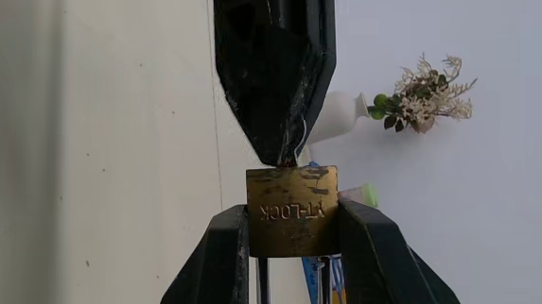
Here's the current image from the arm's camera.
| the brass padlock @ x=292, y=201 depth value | 9.8 cm |
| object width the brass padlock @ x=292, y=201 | 2.4 cm |
